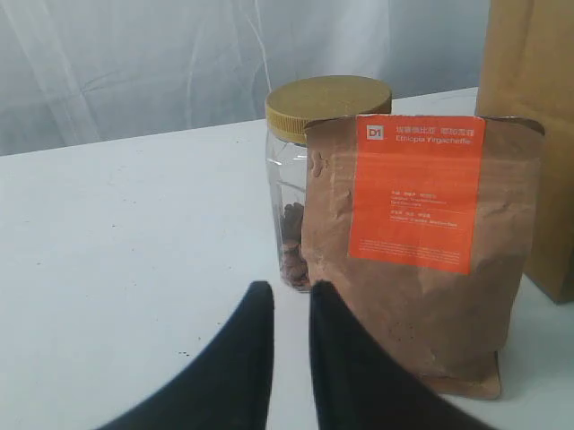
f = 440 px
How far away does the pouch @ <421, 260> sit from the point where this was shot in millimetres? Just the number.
251
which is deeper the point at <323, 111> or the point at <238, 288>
point at <238, 288>
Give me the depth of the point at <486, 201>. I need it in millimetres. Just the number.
235
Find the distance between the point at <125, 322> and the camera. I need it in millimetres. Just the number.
368
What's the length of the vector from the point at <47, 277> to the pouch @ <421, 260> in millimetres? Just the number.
356
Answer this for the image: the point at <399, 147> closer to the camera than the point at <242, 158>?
yes
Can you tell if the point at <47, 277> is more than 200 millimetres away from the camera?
yes
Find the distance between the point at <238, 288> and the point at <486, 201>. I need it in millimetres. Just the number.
230
